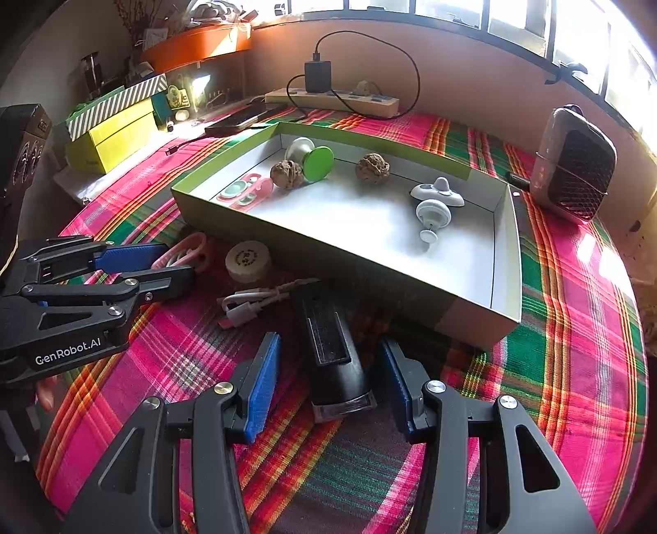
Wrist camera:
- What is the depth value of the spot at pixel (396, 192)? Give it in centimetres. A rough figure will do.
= 20
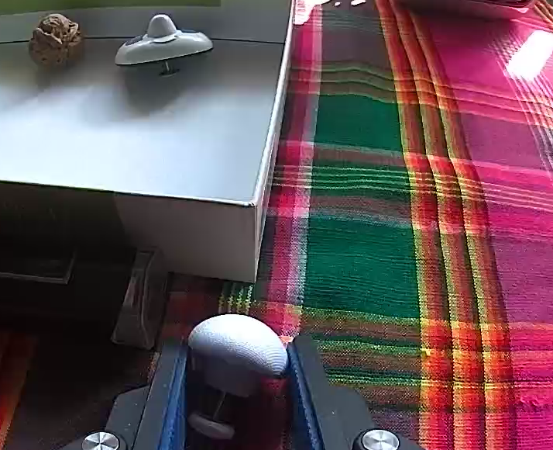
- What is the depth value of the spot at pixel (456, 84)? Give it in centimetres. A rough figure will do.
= 23
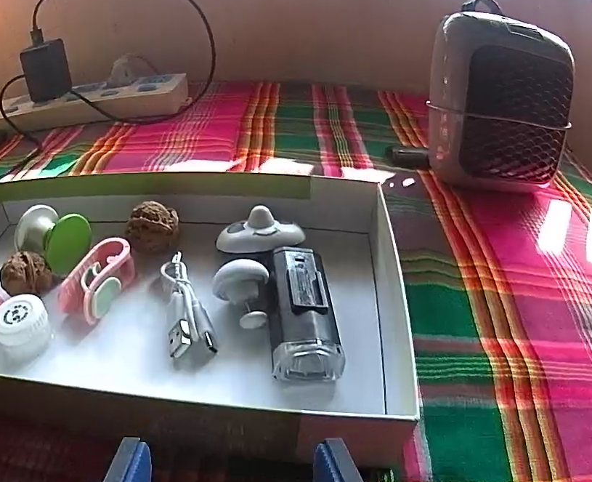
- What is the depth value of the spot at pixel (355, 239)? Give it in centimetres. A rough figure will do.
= 25
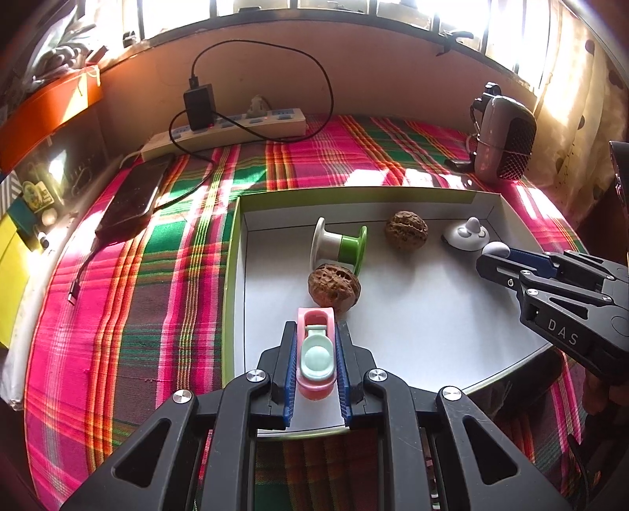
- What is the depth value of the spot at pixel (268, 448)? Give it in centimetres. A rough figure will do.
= 9
